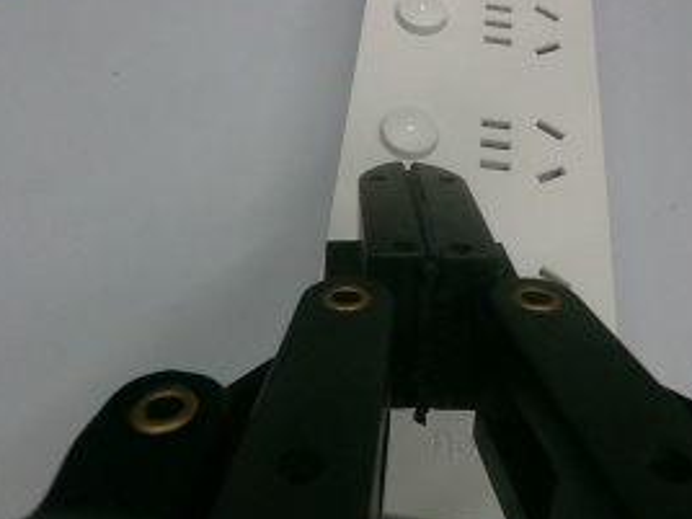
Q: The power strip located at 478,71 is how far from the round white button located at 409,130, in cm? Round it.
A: 3
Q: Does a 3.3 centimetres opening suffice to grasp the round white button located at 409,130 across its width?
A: yes
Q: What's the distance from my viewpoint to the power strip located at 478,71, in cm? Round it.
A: 15
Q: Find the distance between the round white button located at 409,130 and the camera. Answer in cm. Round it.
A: 14
